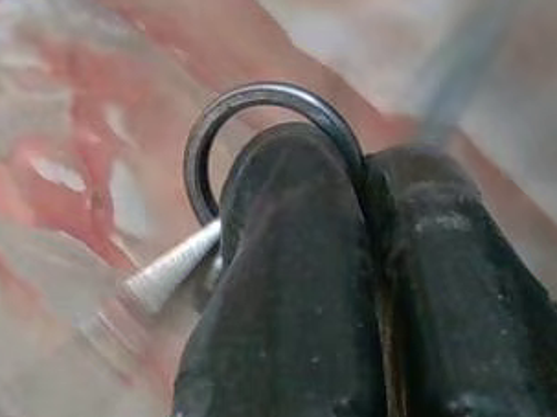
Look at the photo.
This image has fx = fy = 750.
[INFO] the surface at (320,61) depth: 19 cm.
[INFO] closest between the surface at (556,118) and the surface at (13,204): The surface at (556,118).
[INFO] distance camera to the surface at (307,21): 18 cm.
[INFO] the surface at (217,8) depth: 19 cm.
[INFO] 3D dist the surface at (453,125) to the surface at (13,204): 18 cm.
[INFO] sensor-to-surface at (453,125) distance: 18 cm.
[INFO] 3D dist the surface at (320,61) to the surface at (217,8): 3 cm.
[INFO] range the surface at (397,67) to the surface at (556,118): 4 cm.
